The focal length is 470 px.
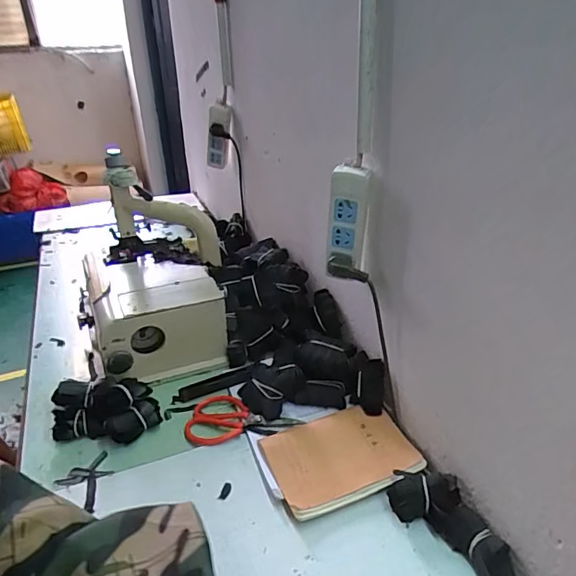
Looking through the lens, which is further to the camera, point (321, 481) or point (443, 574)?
point (321, 481)

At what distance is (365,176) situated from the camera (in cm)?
64.3

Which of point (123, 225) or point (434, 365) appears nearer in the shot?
point (434, 365)

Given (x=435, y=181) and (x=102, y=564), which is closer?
(x=102, y=564)

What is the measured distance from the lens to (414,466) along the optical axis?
2.144 feet

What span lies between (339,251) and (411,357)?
0.606 ft

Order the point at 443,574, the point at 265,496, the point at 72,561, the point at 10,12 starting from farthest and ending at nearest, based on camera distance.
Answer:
1. the point at 10,12
2. the point at 265,496
3. the point at 443,574
4. the point at 72,561

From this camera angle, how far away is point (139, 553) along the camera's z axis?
0.293 m

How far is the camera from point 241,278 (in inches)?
36.04

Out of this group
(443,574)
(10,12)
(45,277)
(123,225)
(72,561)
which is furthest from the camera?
(10,12)

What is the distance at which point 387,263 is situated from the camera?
0.655 m

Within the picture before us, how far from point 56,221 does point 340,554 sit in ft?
4.157

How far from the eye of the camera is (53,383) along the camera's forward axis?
84.2 cm

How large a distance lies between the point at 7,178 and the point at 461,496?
2.626 metres

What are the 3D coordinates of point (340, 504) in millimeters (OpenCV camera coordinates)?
(70, 286, 620)

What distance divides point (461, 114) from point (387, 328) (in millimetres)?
309

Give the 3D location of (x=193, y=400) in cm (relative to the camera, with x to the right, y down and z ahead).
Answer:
(-16.2, 19.3, 80.3)

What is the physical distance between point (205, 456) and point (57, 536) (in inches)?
16.75

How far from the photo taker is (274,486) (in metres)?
0.629

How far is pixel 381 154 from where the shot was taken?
63.2 cm

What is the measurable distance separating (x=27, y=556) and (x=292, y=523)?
388 mm

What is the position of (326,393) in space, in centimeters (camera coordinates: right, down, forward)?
(6.3, 17.4, 77.1)

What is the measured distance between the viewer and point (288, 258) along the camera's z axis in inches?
38.03
